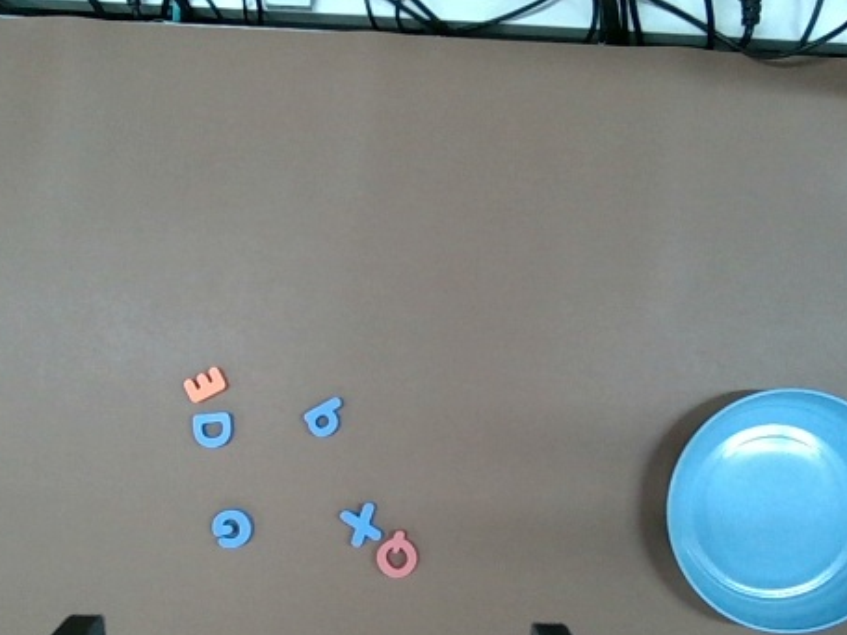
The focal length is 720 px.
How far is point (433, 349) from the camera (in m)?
0.60
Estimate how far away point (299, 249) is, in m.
0.60
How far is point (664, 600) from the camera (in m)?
0.60
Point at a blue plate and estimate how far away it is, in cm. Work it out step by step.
Position in the image: (790, 492)
Opposite edges: (790, 390), (790, 632)
Size in the image = 632 − 390 = 242 px
True size ≈ 19.5 cm
Distance = focal length × true size / size in the image = 720 × 19.5 / 242 = 58.0 cm
